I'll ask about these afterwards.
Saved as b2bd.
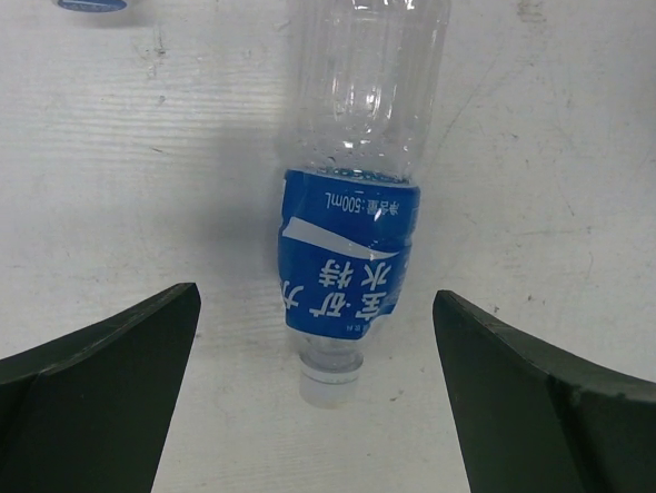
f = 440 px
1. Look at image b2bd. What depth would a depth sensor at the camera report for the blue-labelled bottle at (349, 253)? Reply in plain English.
The blue-labelled bottle at (349, 253) sits 0.178 m from the camera.
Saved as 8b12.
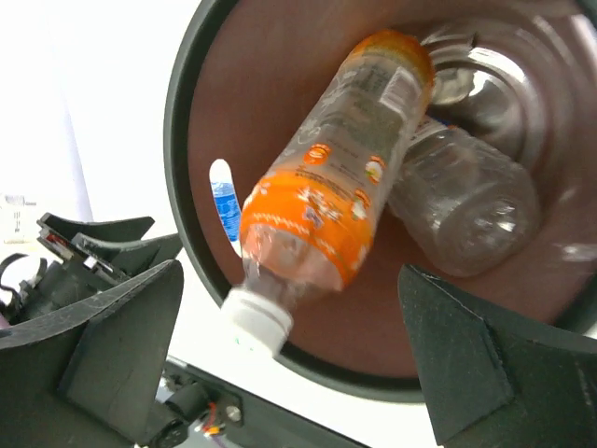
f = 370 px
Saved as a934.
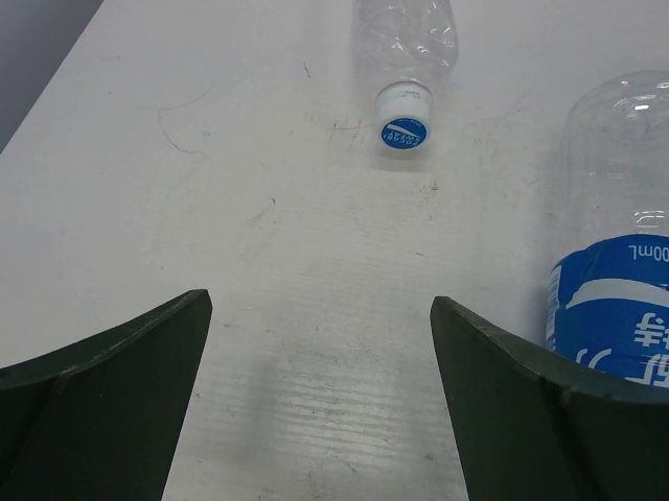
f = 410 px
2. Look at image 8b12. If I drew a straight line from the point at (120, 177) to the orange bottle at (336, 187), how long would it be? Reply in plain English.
The direct distance between the point at (120, 177) and the orange bottle at (336, 187) works out to 0.567 m.
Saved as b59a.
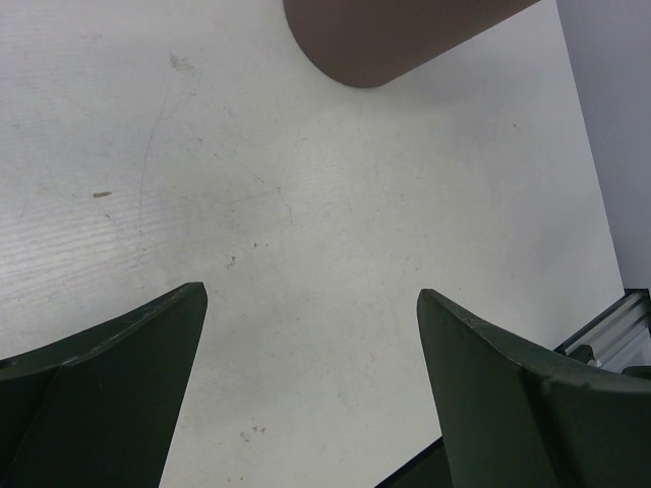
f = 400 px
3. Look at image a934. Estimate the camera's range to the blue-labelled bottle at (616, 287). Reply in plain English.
In camera coordinates, the blue-labelled bottle at (616, 287) has a depth of 0.149 m.
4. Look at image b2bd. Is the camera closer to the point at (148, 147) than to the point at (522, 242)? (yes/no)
yes
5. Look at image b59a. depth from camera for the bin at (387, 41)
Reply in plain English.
The bin at (387, 41) appears at a camera distance of 0.333 m.
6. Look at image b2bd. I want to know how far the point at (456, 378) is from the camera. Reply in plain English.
The image puts the point at (456, 378) at a depth of 0.124 m.
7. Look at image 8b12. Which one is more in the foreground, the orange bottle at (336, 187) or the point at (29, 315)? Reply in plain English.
Of the orange bottle at (336, 187) and the point at (29, 315), the one in front from the camera's view is the orange bottle at (336, 187).
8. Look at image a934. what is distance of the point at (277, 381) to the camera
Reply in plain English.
Relative to the camera, the point at (277, 381) sits at a depth of 0.195 m.
